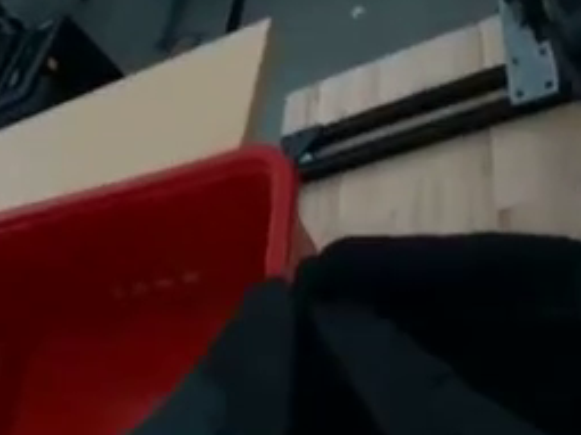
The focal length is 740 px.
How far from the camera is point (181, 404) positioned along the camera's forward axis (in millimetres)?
68

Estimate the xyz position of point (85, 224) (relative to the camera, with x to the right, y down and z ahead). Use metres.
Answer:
(-0.205, 0.007, 0.725)

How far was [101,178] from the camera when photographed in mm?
1123

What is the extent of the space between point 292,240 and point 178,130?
554 mm

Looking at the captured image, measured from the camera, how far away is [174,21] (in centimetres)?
335.1

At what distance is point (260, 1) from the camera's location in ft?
10.165

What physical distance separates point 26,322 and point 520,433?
858 mm

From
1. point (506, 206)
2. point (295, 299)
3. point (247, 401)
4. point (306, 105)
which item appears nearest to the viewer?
point (247, 401)

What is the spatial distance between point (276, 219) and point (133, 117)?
68.3cm

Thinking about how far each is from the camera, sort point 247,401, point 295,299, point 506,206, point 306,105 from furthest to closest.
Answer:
point 306,105 → point 506,206 → point 295,299 → point 247,401

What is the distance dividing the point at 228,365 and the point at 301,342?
0.050 ft

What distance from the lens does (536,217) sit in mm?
724

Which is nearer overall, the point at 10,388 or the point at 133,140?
the point at 10,388

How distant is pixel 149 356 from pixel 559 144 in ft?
1.585

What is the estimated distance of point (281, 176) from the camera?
60.7 centimetres

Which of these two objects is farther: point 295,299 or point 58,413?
point 58,413

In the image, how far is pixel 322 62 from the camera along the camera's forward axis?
8.485 ft

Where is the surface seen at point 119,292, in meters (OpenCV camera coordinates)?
(-0.190, 0.083, 0.809)

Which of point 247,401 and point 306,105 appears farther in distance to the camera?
point 306,105

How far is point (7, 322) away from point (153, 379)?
19.5cm

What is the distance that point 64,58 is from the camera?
2.658 meters

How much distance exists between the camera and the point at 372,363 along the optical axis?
3.12 inches

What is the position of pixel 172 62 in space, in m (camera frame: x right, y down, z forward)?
(-0.202, -0.263, 1.234)
